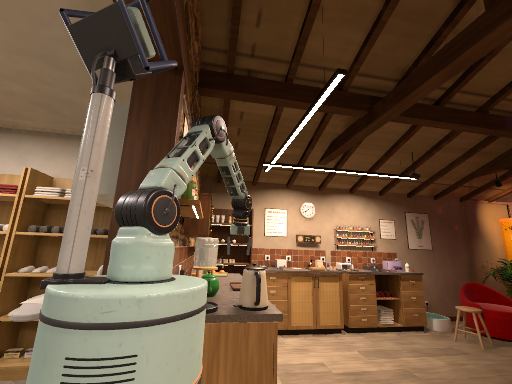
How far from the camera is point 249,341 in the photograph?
3.758ft

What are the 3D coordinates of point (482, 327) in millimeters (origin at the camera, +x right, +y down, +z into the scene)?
(3373, 2018, 3657)

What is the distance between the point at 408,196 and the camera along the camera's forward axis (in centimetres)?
481.0

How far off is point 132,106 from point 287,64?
1.814m

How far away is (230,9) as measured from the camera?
2.054 m

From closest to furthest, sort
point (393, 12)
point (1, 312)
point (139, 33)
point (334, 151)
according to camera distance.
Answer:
point (139, 33) < point (393, 12) < point (1, 312) < point (334, 151)

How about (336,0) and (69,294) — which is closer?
(69,294)

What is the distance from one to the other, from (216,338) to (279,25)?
2.415 meters

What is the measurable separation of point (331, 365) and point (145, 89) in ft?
9.953

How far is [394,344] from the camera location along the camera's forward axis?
324.7 centimetres

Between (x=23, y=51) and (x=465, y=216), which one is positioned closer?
(x=23, y=51)

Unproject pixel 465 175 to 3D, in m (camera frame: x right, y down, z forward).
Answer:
(3.699, -0.291, 4.336)

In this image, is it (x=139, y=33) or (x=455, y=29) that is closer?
(x=139, y=33)

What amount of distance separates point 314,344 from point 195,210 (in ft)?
9.020

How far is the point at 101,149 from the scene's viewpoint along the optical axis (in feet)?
2.023

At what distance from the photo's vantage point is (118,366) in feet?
1.365

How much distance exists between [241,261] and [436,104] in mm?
3393

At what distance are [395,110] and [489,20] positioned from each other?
0.893 m

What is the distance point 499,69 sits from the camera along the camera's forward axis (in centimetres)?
259.1

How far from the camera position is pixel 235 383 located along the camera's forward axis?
109.9cm

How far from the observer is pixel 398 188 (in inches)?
183.61

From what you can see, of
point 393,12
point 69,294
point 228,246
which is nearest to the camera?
point 69,294

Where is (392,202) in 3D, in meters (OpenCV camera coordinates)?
(2.642, 0.203, 4.753)
